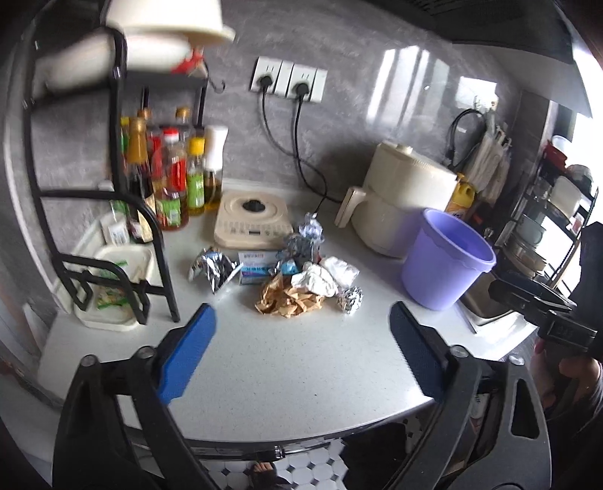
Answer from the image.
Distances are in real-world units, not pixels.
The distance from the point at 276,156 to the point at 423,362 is 595 millimeters.
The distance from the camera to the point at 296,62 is 438 millimeters.
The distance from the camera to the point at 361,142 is 600 millimeters.
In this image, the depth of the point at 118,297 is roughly 261 millimeters.
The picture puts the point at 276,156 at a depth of 589 millimeters.
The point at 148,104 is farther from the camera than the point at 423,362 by 335 millimeters.
